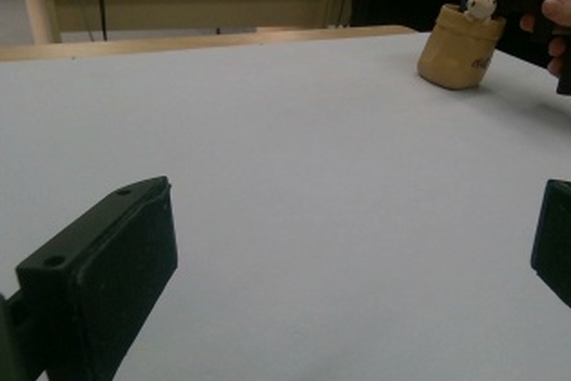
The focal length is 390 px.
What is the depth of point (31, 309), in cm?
6.2
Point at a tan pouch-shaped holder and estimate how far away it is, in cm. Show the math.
Position in the image: (459, 49)
Endpoints: (429, 34), (488, 59)
Apparent span = √((488 − 429)² + (59 − 34)²) = 64 px
Actual span ≈ 7.1 cm
Distance = focal length × actual span ÷ apparent span = 390 × 7.1 ÷ 64 = 43.3 cm
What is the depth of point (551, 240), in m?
0.090
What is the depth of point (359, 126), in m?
0.336
